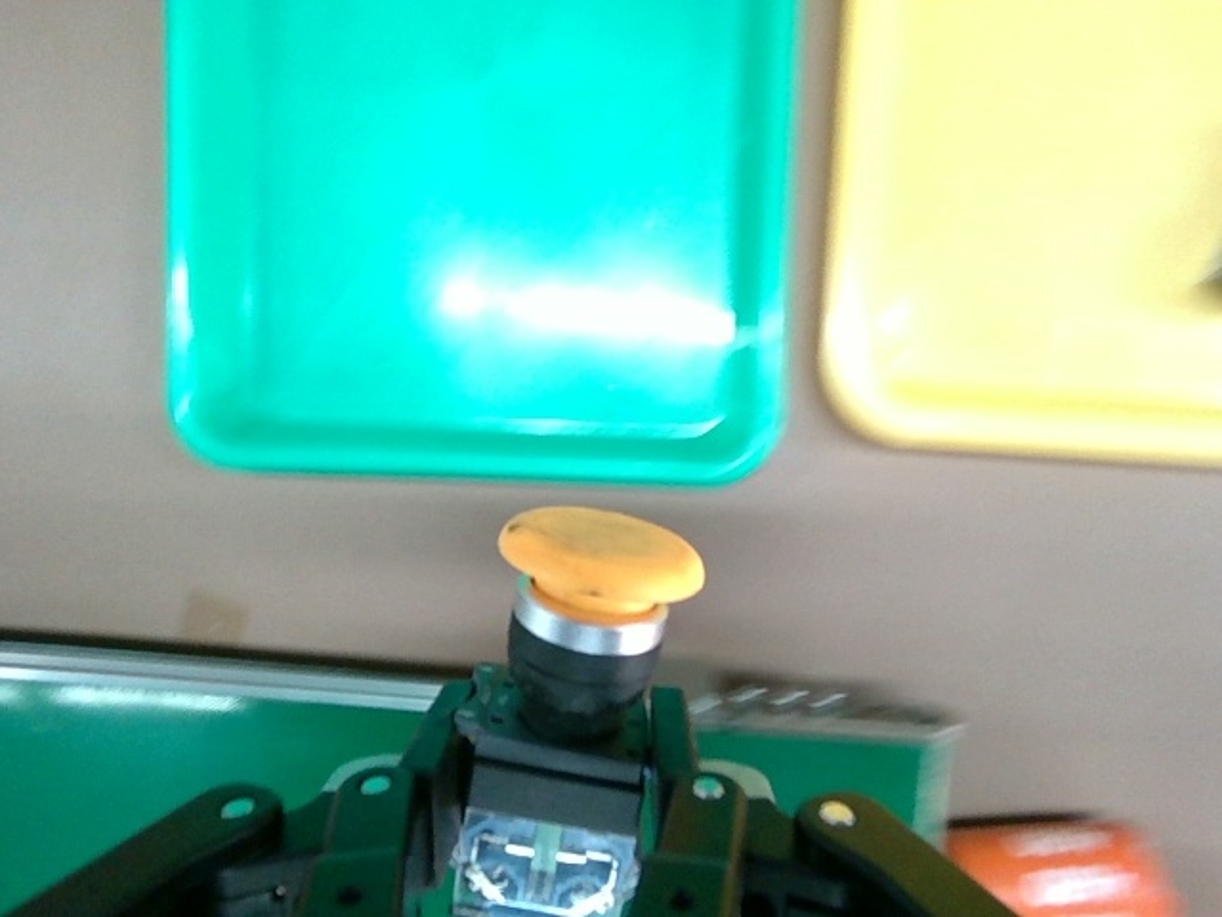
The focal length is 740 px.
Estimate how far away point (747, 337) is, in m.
0.304
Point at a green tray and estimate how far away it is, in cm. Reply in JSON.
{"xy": [482, 230], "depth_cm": 31.6}
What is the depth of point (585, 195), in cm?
31.3
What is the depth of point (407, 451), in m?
0.305
